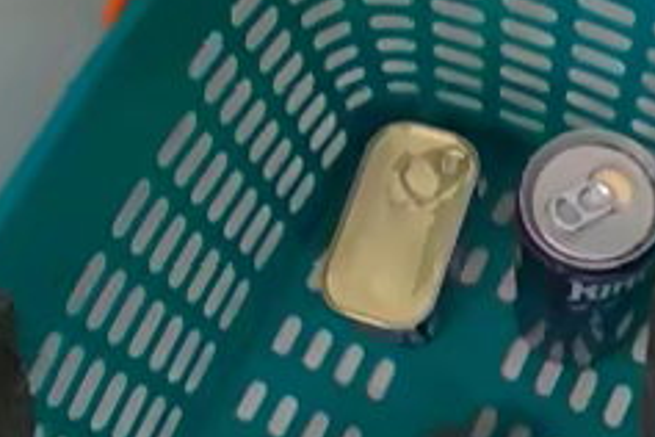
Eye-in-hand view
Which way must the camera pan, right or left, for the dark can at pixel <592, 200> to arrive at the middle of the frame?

right

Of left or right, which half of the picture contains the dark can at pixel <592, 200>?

right

